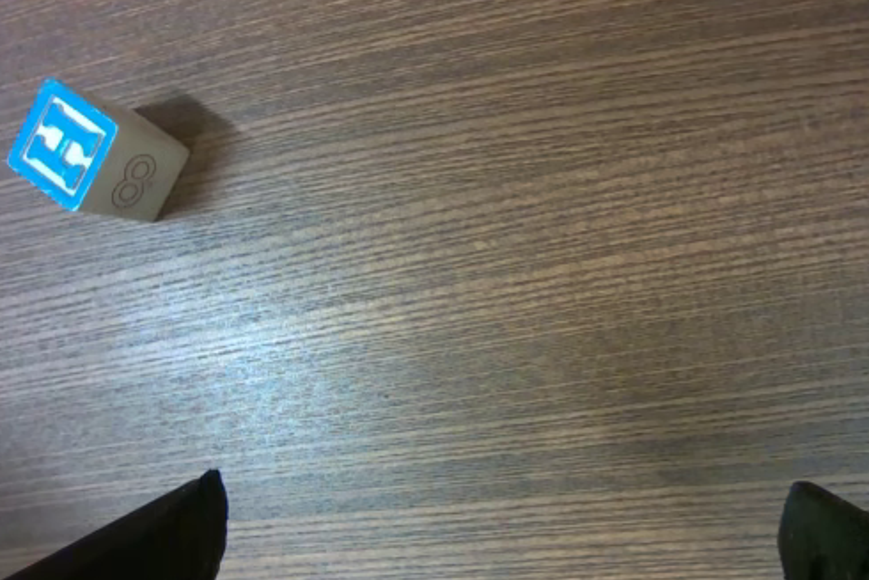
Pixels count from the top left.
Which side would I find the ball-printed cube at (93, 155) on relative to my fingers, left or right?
Hmm, left.
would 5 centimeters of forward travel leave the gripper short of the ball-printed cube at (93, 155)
yes
